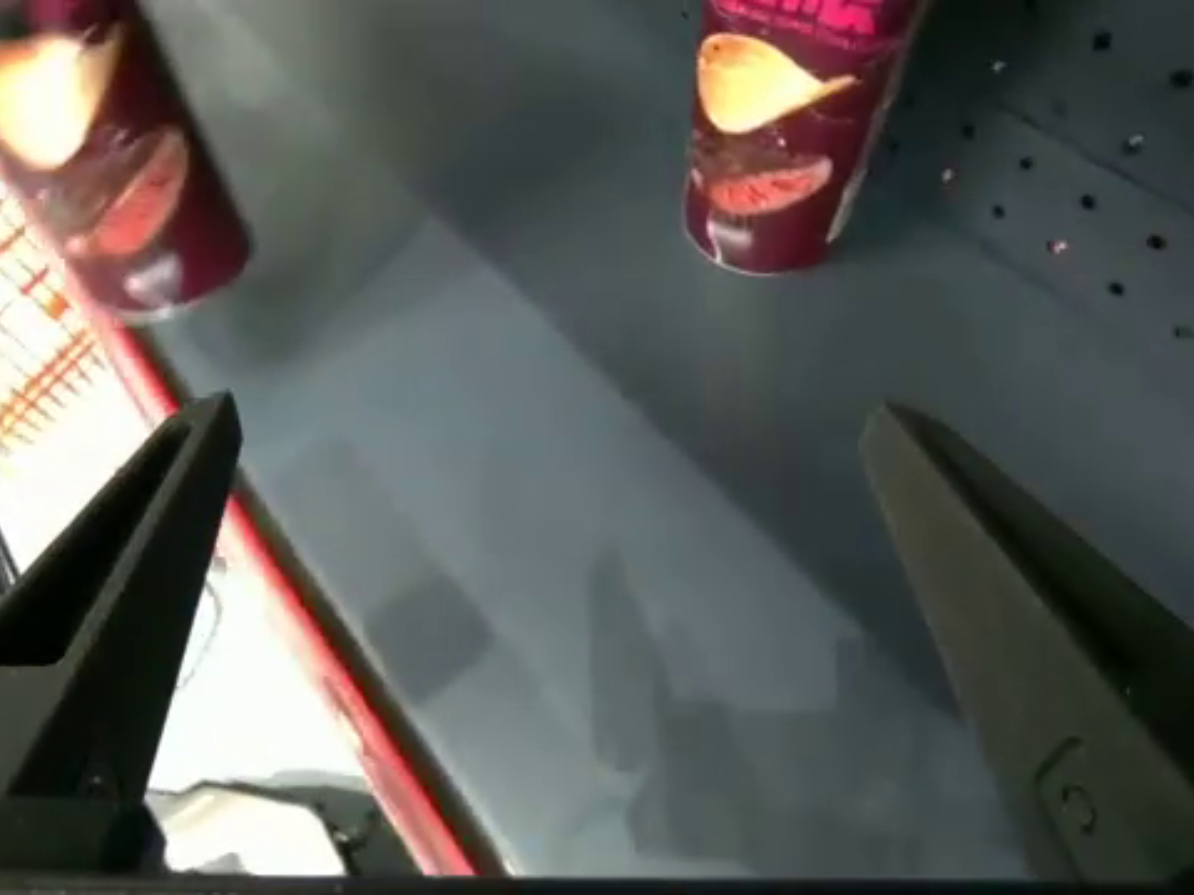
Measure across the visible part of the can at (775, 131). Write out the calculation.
Actual span: about 6.2 cm
Edge pixels: (693, 124), (874, 140)
Apparent span = sqrt((874 - 693)^2 + (140 - 124)^2) = 182 px
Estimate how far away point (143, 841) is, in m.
0.07
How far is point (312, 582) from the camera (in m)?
0.30
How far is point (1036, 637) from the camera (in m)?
0.08
